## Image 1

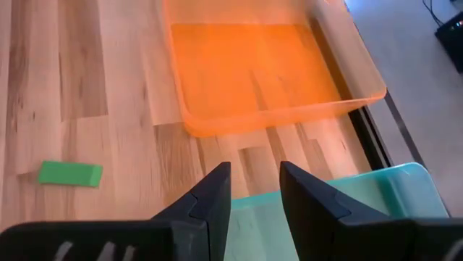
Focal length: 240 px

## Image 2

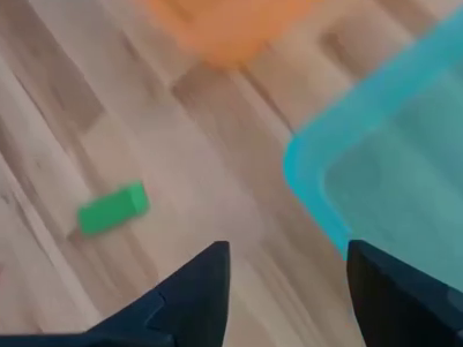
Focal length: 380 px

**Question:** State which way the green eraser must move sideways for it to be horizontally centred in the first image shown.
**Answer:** Right

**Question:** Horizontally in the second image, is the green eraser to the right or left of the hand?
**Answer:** Left

